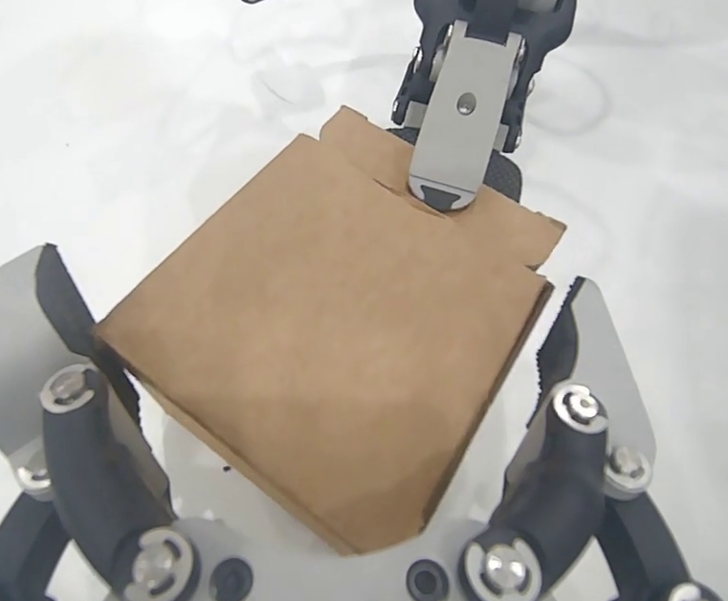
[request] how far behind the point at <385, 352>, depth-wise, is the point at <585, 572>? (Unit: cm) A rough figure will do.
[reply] 6 centimetres
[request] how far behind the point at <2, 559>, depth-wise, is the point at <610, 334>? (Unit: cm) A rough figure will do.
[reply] 4 centimetres
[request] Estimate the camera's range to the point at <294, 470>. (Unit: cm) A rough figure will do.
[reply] 9 centimetres
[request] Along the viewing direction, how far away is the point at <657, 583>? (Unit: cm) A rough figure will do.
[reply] 7 centimetres
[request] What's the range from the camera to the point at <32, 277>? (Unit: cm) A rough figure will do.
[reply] 8 centimetres
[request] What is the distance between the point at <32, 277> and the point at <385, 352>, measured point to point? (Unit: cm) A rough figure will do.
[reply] 7 centimetres
